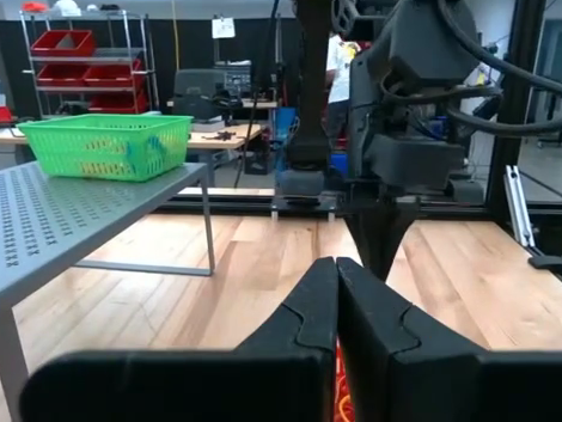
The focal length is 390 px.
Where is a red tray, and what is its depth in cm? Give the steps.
Position in the image: (60, 43)
Edges: (34, 43), (95, 43)
Apparent size = 95 − 34 = 61 px
Real size ≈ 58.9 cm
Distance = focal length × real size / apparent size = 390 × 58.9 / 61 = 376.6 cm
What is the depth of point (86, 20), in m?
3.906
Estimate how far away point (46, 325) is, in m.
0.427
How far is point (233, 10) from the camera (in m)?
4.092
